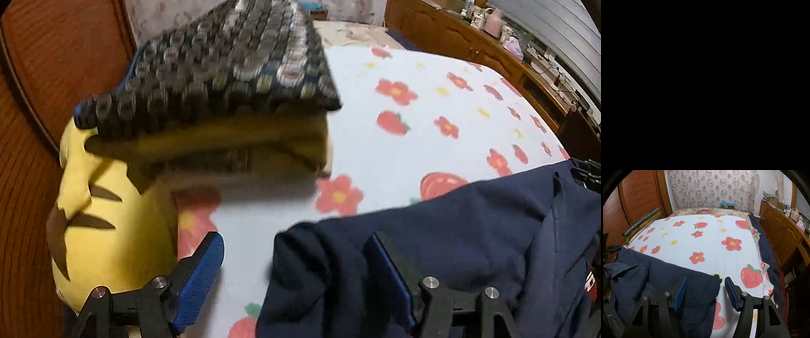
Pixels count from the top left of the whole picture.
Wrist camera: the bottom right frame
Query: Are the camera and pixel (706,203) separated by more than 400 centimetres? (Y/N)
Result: N
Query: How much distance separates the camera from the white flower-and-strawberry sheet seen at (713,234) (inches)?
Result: 10
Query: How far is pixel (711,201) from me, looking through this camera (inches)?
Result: 63
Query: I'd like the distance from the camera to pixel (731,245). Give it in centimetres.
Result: 21
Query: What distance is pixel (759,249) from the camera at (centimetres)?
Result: 52
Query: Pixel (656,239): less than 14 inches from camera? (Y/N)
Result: Y
